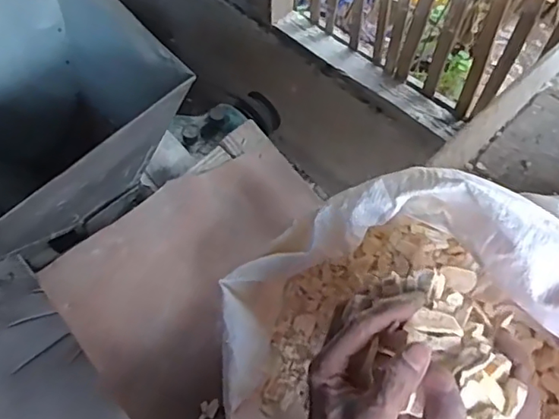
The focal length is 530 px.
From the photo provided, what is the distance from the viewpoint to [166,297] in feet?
1.89

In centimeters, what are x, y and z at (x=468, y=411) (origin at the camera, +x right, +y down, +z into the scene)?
(12.0, 12.6, 39.3)

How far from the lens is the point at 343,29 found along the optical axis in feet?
4.26

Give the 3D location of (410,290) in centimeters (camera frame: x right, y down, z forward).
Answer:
(9.4, 5.5, 42.9)

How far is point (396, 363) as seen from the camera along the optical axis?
39.0 centimetres

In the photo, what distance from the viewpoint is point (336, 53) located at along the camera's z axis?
1314mm

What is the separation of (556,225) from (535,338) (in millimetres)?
212

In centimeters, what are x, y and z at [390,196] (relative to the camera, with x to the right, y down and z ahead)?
(9.5, -1.6, 49.0)

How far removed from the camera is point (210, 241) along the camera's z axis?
61.5 centimetres

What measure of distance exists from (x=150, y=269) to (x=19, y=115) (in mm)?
239

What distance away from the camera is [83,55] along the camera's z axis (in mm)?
599

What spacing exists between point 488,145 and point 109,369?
0.56 metres

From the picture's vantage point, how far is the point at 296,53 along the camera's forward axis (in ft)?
4.46

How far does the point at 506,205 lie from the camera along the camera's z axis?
436 millimetres

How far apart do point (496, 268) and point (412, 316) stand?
0.295ft

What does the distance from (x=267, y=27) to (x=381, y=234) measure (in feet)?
3.13

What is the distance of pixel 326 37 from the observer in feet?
4.39
